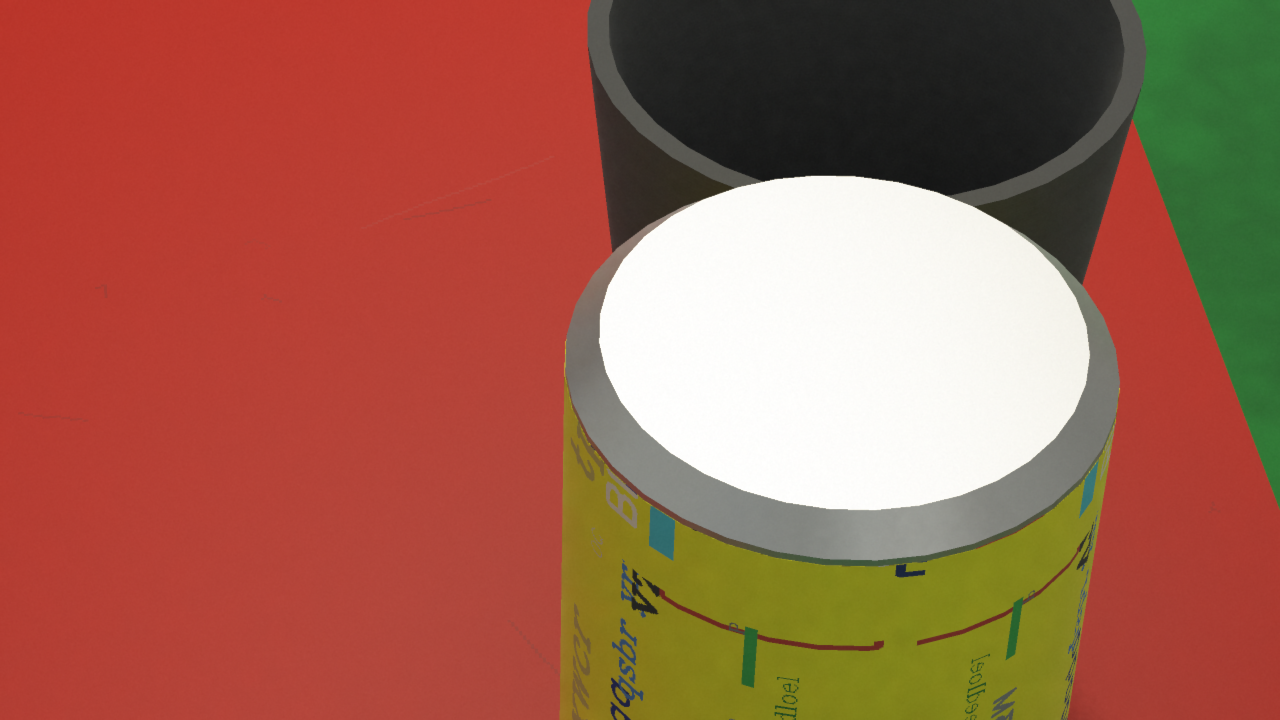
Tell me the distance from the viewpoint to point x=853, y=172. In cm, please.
54.4 centimetres
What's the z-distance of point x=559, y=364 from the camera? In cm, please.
59.3 centimetres
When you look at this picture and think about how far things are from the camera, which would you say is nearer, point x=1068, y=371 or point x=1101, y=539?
Point x=1068, y=371
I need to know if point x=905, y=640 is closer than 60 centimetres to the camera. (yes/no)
Yes
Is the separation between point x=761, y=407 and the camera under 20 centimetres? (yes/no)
No
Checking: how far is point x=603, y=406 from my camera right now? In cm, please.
41.3 centimetres
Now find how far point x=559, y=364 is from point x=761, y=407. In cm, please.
18.4 centimetres
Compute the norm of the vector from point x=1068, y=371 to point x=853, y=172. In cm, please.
13.2 centimetres
